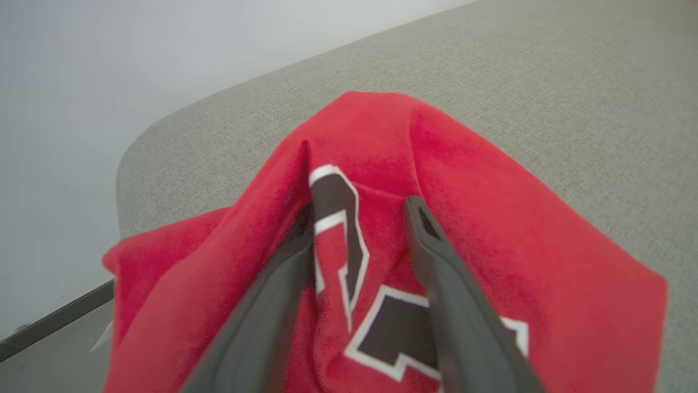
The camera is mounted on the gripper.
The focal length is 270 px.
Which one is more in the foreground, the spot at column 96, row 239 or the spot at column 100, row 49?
the spot at column 100, row 49
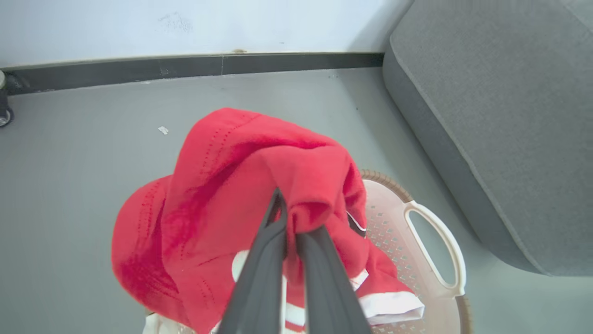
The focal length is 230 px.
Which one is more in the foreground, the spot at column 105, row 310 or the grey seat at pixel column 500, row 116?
the spot at column 105, row 310
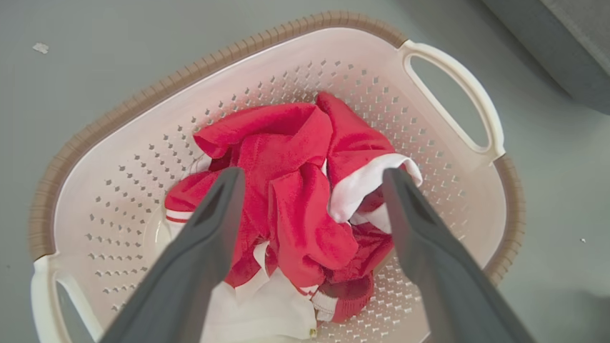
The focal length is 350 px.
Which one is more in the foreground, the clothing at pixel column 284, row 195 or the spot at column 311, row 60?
the clothing at pixel column 284, row 195
